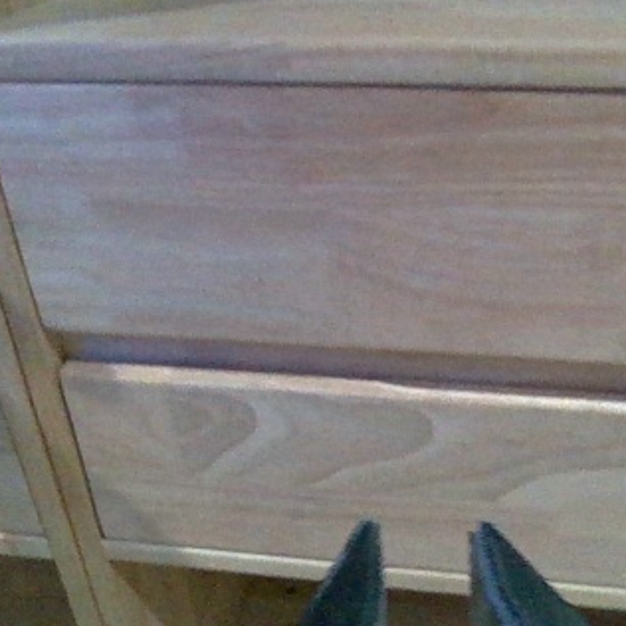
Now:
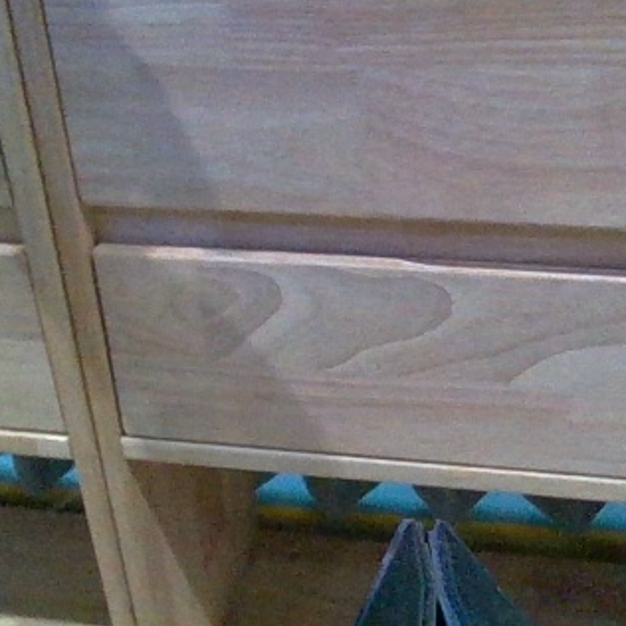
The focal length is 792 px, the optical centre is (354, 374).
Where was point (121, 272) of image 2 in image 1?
[91, 392]
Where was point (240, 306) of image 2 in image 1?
[215, 426]
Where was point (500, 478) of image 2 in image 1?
hidden
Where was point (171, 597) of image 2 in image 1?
out of view
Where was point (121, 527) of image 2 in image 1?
[106, 617]
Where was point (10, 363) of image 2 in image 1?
out of view
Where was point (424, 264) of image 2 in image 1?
[404, 390]
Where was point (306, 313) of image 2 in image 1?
[282, 435]
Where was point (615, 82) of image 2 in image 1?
[601, 225]
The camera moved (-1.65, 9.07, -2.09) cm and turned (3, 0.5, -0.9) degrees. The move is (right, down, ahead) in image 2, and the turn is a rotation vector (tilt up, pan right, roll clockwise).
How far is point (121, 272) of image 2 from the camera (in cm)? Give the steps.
In image 1: (91, 392)
Lens distortion: small
Without the rotation = (91, 392) rotated by (-3, -0.5, 0.9) degrees = (82, 429)
Shift in y = 429 - 272 = 157 px
Pixels from centre = 429 - 374 = 55 px
Depth = (focal length × move down - pixels from centre × move ahead) / shift = (792 × 9.07 - 55 × (-2.09)) / 157 = (7183.44 - (-114.95)) / 157 = 7298.39 / 157 = 46.5 cm
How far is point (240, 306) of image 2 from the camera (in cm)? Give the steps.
In image 1: (215, 426)
Lens distortion: small
Without the rotation = (215, 426) rotated by (-3, -0.5, 0.9) degrees = (206, 466)
Shift in y = 466 - 306 = 160 px
Pixels from centre = 466 - 374 = 92 px
Depth = (focal length × move down - pixels from centre × move ahead) / shift = (792 × 9.07 - 92 × (-2.09)) / 160 = (7183.44 - (-192.28)) / 160 = 7375.72 / 160 = 46.1 cm
